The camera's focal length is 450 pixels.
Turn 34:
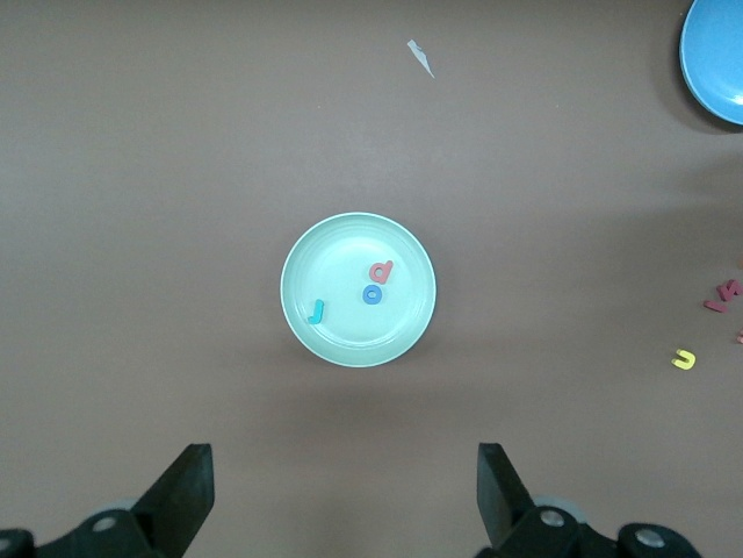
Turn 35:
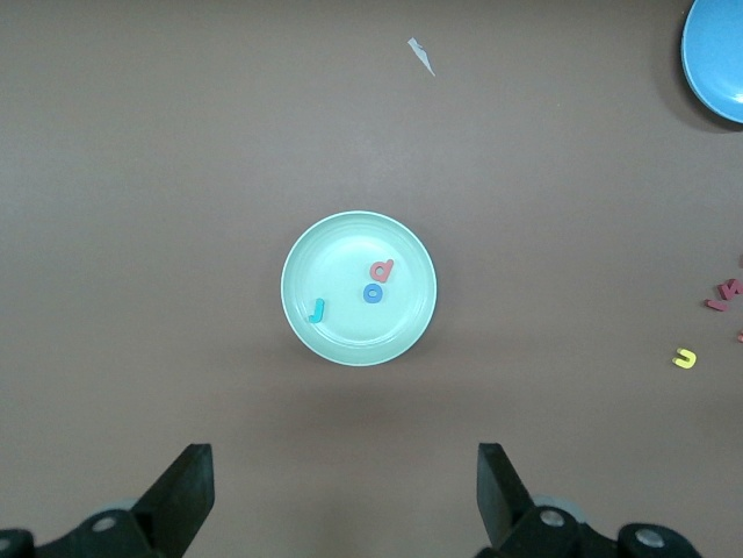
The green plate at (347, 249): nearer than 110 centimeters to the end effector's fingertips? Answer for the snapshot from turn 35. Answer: Yep.
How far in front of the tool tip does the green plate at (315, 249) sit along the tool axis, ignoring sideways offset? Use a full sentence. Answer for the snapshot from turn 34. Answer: Depth-wise, along the approach, the green plate at (315, 249) lies in front of the fingers by 42.3 centimeters.
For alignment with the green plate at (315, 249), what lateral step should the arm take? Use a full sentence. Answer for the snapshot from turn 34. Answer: The side offset from the fingertips to the green plate at (315, 249) works out to 6.7 centimeters left.
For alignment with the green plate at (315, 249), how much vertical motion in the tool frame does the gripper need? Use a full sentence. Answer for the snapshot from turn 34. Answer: The up/down offset of the green plate at (315, 249) from the tool axis, in the gripper frame, is 7.0 centimeters up.
